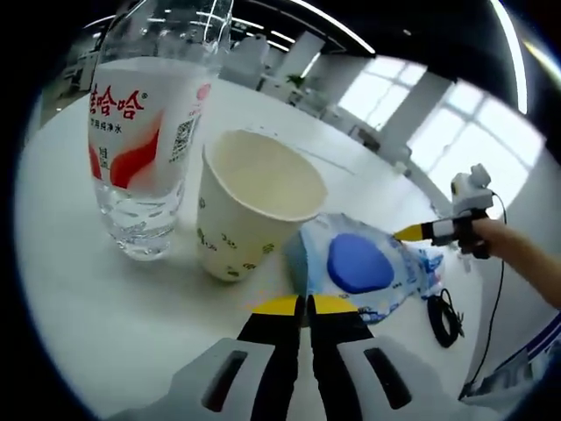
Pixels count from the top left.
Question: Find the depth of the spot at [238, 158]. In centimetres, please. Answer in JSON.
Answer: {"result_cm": 10.4}

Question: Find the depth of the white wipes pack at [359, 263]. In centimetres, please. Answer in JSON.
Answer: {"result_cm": 18.5}

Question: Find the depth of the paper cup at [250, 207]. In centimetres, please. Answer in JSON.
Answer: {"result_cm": 6.0}

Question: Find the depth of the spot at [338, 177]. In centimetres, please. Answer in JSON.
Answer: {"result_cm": 37.6}

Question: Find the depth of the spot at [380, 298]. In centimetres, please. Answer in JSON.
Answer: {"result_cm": 17.1}

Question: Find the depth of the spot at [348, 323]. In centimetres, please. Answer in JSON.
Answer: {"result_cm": 7.0}

